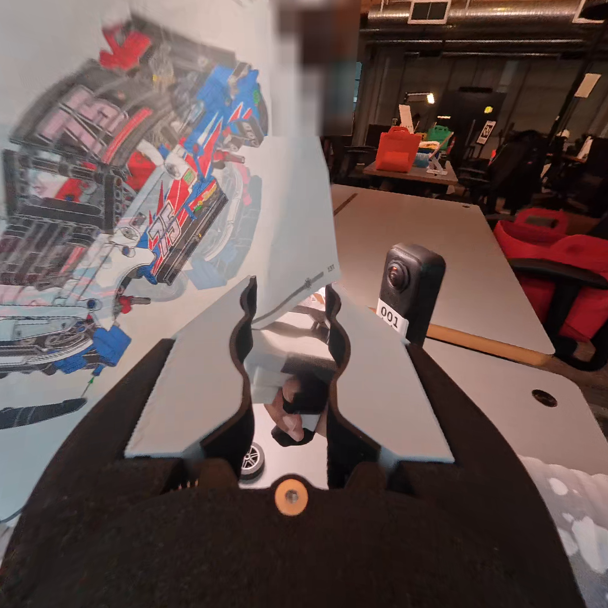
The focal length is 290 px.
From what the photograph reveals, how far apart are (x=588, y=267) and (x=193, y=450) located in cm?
118.7

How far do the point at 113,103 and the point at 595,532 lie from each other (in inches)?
16.29

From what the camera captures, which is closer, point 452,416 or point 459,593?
point 459,593

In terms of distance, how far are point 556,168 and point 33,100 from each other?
610.3 centimetres

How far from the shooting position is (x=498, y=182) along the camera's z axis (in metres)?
2.445

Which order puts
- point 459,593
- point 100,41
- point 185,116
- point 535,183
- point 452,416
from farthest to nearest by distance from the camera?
1. point 535,183
2. point 185,116
3. point 100,41
4. point 452,416
5. point 459,593

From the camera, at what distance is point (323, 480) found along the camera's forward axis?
0.344 metres

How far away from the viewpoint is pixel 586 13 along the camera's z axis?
259.2 centimetres

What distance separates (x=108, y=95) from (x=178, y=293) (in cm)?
8.7

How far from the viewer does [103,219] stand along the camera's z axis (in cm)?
12.3

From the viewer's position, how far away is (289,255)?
179 millimetres

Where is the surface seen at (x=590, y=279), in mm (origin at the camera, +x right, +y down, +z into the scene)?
(765, -62, 811)

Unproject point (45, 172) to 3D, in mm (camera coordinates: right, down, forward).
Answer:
(-97, -49, 106)

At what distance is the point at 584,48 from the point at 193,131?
26.496ft

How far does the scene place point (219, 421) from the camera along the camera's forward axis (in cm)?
6.7

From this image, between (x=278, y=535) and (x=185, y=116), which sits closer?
(x=278, y=535)

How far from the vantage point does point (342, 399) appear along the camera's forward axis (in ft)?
0.245

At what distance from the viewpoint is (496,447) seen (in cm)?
6.5

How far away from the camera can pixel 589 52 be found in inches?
104.47

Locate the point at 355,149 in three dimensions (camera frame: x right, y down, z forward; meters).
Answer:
(0.514, -1.566, 3.023)

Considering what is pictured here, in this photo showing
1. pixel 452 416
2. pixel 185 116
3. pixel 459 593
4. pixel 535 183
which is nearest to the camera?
pixel 459 593

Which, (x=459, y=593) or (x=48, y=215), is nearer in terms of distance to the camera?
(x=459, y=593)

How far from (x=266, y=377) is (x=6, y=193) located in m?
0.154
